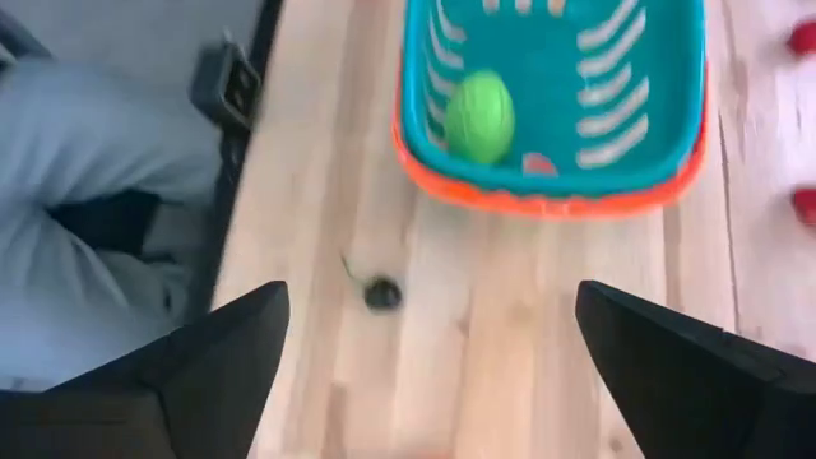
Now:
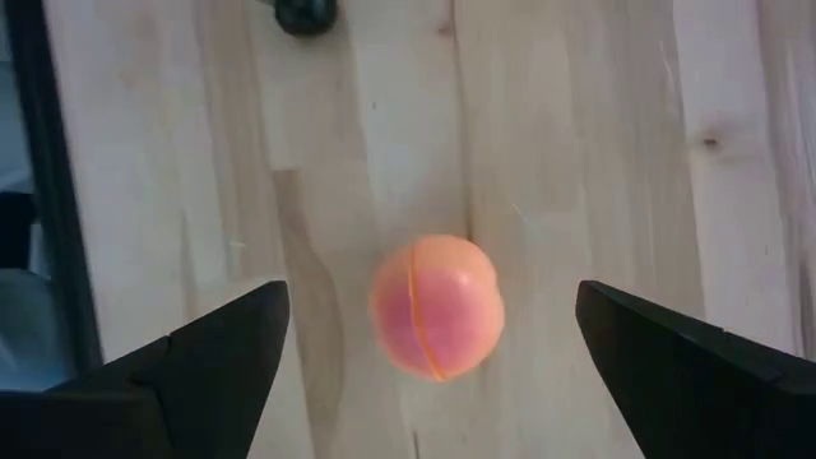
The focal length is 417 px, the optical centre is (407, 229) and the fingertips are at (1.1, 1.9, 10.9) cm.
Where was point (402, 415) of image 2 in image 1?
out of view
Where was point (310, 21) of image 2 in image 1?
[383, 302]
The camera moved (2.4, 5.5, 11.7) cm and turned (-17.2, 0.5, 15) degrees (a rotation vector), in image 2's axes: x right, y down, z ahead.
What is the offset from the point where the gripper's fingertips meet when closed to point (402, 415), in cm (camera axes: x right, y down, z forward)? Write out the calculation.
In image 1: out of view, so can't triangulate
Depth ≈ 18.9 cm
Right of the camera = (x - centre x) · depth / focal length = (402 - 407) · 18.9 / 417 = -0.2 cm
Down from the camera = (y - centre y) · depth / focal length = (415 - 229) · 18.9 / 417 = 8.4 cm
From the fingertips = (right, down, depth) - fingertips = (-0.2, 8.4, 18.9) - (1.1, 1.9, 10.9) = (-1.3, 6.5, 8.0) cm
Between the fingers? no
